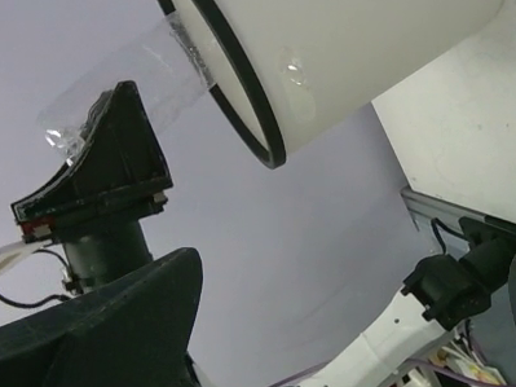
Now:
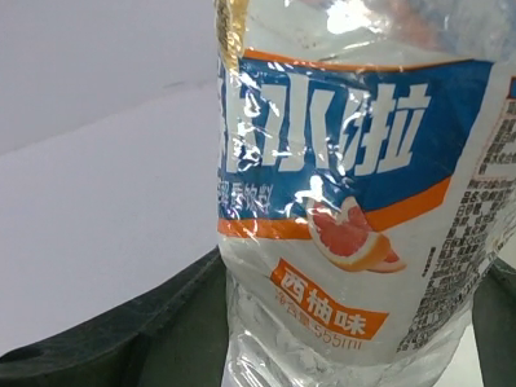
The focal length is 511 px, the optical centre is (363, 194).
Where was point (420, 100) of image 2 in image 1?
moved
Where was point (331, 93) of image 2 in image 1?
moved
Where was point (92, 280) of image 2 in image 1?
[12, 26]
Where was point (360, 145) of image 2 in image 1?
moved
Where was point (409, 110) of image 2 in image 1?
moved
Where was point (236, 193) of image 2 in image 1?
moved
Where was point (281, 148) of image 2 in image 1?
out of view
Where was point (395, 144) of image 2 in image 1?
out of view
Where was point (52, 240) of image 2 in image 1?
out of view
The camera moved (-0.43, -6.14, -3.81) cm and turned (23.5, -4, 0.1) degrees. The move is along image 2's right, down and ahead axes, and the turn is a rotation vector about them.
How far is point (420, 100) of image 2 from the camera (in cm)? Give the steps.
In image 1: it moved, so can't triangulate
Depth: about 7.2 cm
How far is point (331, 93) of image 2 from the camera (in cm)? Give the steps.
In image 1: it moved, so can't triangulate
Depth: about 7.4 cm
